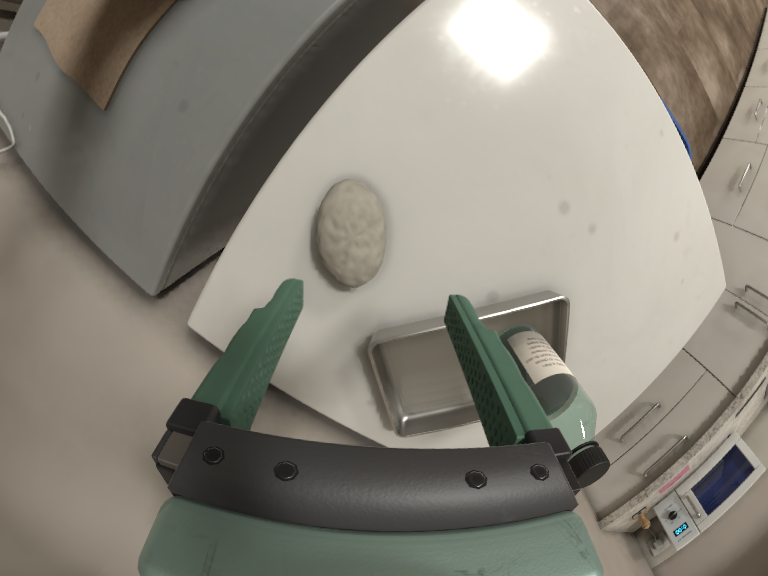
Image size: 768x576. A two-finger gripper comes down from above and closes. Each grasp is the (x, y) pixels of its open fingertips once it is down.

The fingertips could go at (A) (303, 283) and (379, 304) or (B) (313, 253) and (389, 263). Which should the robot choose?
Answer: B

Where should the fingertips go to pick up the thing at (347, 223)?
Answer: [[305, 230], [397, 232]]

